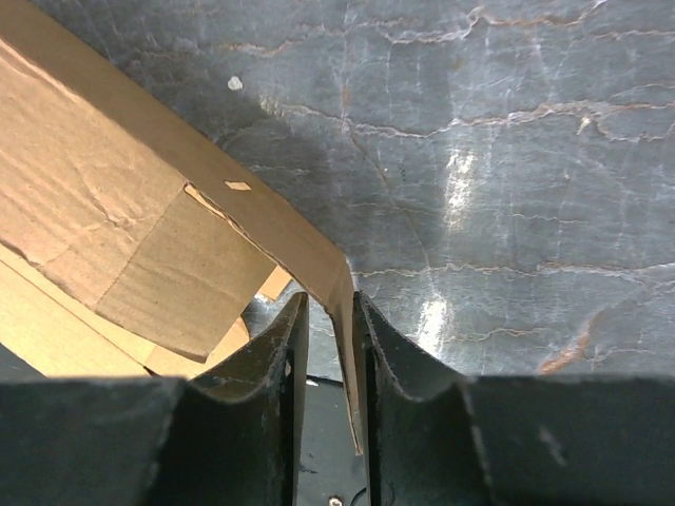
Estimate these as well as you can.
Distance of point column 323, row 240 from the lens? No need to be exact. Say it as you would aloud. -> Eight inches
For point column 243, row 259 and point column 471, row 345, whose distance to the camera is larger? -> Point column 471, row 345
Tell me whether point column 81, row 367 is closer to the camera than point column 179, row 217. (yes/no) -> No
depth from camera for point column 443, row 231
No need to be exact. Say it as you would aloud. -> Eight inches
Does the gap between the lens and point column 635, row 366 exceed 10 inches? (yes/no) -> No
